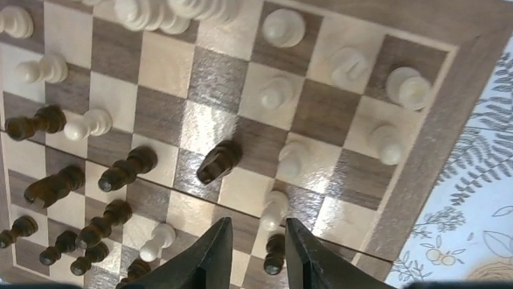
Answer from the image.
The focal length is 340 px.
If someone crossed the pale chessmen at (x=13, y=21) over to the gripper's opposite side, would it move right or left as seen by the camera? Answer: right
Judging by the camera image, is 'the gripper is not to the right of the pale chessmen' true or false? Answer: false
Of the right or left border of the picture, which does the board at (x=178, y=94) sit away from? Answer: right
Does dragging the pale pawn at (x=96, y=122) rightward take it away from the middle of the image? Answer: no
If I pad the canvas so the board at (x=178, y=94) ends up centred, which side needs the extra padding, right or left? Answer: left
